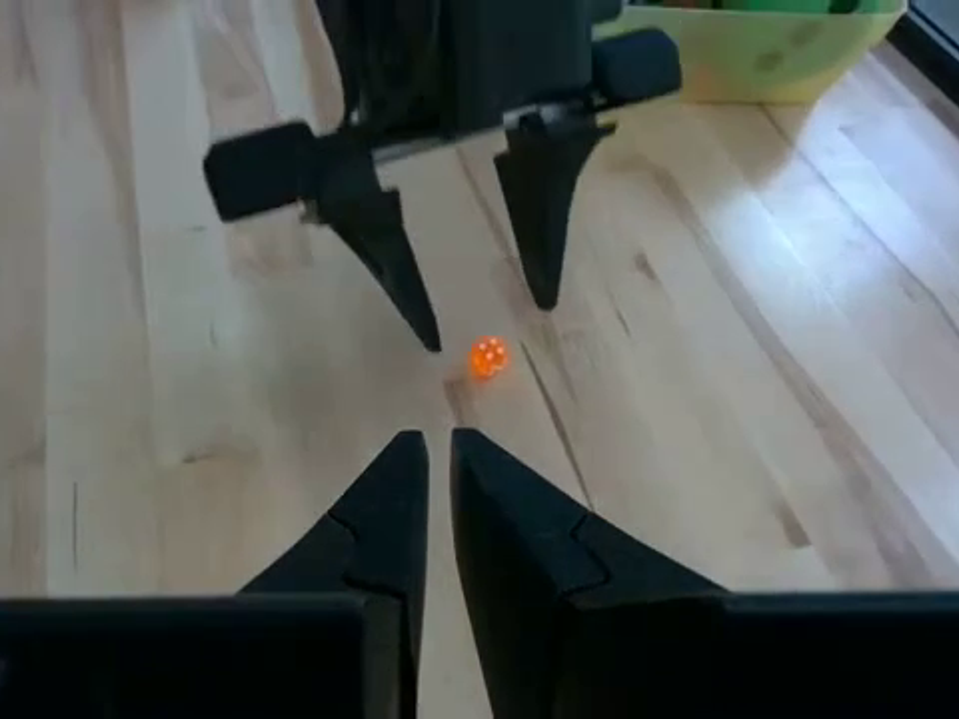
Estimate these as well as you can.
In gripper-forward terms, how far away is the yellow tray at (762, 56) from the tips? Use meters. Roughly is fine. 0.33 meters.
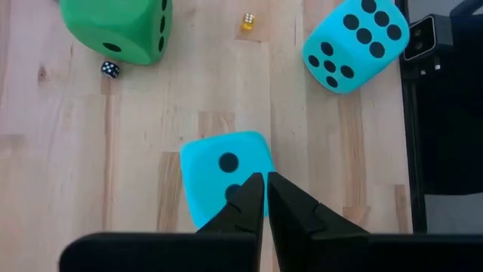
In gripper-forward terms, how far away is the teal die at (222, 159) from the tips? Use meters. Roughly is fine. 0.09 meters.
